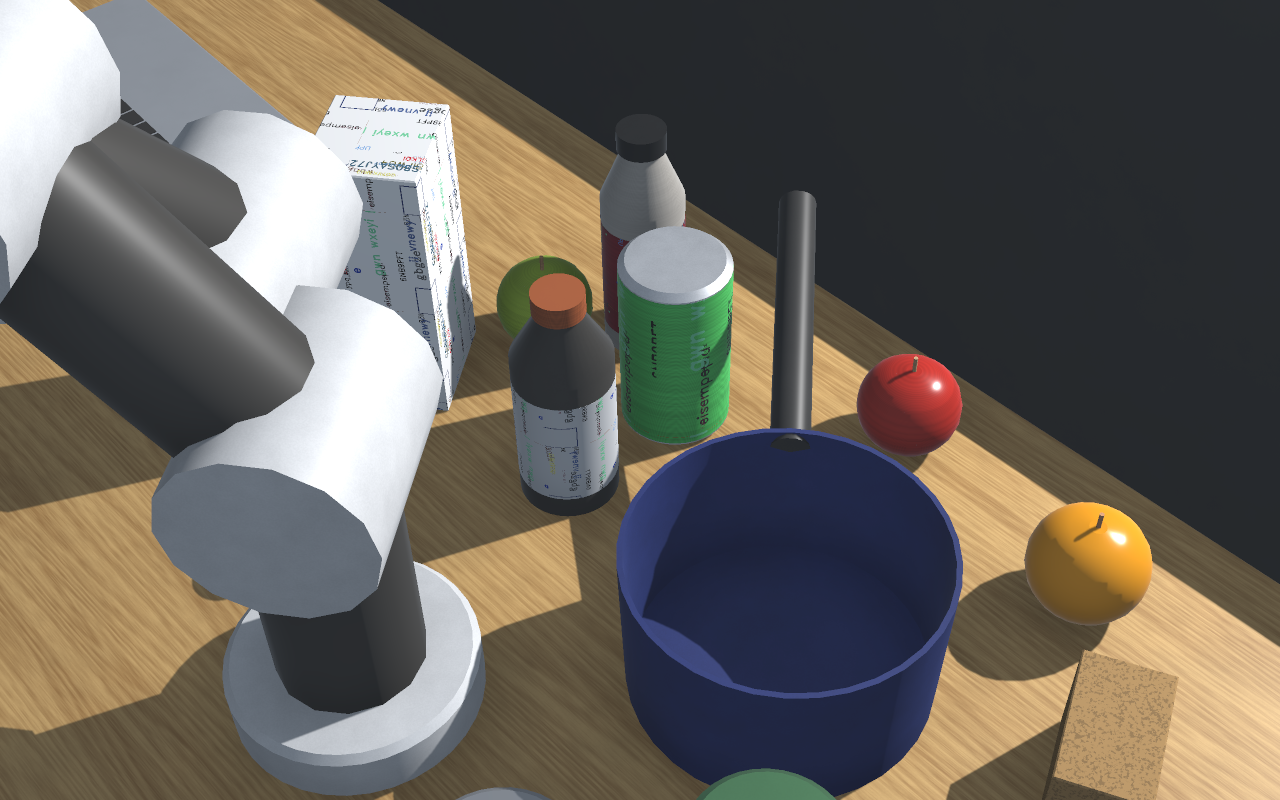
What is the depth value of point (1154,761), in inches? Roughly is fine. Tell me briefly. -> The camera is 29 inches from point (1154,761).
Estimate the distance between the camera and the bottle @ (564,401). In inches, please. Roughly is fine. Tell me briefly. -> Roughly 34 inches from the viewpoint.
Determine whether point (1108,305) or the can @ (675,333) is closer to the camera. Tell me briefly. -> the can @ (675,333)
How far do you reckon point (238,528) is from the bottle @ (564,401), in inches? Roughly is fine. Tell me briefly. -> roughly 9 inches
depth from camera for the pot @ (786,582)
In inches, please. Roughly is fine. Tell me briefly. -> Roughly 35 inches from the viewpoint.
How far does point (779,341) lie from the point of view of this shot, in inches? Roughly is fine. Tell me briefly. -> Roughly 35 inches from the viewpoint.
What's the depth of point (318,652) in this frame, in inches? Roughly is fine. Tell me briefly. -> Looks like 30 inches.
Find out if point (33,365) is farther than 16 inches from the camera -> Yes
